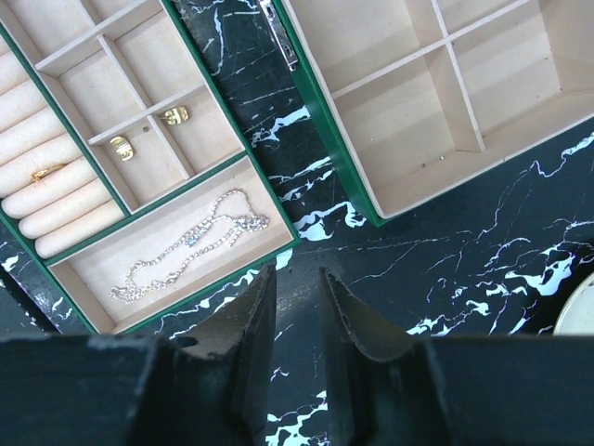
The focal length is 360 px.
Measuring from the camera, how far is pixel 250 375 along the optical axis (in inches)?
3.26

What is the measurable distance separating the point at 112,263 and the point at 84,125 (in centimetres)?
9.3

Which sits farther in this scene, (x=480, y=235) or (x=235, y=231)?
(x=480, y=235)

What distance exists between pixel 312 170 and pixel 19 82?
0.596 feet

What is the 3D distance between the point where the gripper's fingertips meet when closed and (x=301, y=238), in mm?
116

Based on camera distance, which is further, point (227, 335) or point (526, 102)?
point (526, 102)

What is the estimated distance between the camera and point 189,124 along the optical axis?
0.234m

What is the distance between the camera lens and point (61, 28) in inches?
8.37

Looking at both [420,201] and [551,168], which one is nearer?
[420,201]

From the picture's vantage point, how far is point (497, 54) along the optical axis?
24.0cm

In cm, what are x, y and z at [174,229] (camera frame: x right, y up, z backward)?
(-8.7, -0.1, -25.0)

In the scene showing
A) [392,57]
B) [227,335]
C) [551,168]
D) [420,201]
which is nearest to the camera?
[227,335]

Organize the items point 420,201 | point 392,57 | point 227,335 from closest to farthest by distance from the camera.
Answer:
1. point 227,335
2. point 420,201
3. point 392,57

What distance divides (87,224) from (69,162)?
40 millimetres

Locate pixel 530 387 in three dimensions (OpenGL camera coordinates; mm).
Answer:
(20, -14, -31)

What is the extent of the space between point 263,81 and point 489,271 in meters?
0.222

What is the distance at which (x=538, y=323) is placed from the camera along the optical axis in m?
0.302

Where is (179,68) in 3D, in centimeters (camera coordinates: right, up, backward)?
(-7.5, 9.9, -22.5)

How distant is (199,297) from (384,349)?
0.728 ft

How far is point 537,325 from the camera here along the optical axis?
0.990 feet

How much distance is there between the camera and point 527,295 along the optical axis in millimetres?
294

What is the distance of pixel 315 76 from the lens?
182 mm

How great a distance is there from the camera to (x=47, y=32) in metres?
0.212

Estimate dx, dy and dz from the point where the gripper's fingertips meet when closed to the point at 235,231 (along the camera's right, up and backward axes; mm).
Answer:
(-44, 16, -105)

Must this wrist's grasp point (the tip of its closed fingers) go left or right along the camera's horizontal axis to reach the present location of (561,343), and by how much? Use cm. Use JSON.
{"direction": "right", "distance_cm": 2.6}

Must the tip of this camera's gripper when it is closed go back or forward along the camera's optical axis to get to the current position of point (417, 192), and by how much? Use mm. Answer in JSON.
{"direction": "forward", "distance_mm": 63}

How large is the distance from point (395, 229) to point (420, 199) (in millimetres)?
71
